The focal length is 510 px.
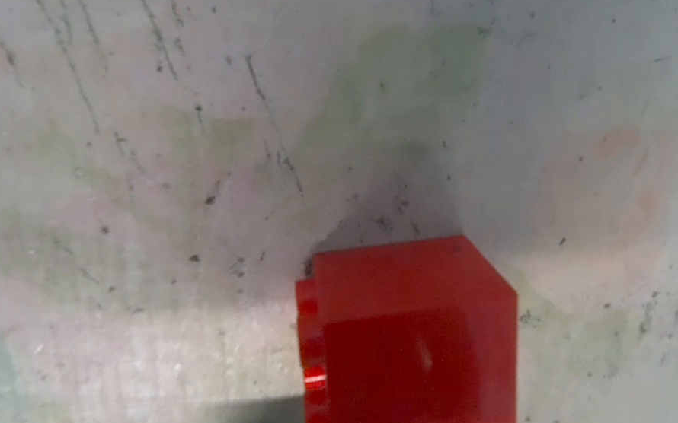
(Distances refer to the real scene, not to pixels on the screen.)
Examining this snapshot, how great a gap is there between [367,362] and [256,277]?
4.0 cm

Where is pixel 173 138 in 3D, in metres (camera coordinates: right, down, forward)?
(-0.037, -0.016, 0.117)

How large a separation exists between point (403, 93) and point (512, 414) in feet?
0.22

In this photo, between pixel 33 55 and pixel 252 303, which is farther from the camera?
pixel 252 303

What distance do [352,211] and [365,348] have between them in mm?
36

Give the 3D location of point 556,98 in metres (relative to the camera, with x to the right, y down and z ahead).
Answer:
(0.054, -0.026, 0.123)

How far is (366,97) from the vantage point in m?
0.12

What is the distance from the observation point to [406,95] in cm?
11.9

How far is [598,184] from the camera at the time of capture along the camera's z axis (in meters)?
0.13

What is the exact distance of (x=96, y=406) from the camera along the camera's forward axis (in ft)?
0.44

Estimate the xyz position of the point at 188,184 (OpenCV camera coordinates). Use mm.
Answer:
(-34, -6, 120)

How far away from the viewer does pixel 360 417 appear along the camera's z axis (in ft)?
0.34

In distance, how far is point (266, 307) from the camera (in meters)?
0.13

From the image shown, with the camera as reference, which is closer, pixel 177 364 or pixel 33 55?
pixel 33 55

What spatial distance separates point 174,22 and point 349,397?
0.264 ft

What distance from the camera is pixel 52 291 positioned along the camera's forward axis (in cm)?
12.4

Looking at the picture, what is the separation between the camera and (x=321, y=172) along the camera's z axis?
12.3 cm

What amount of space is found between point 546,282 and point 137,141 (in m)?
0.11

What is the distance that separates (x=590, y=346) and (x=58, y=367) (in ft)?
0.45

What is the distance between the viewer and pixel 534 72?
120 mm
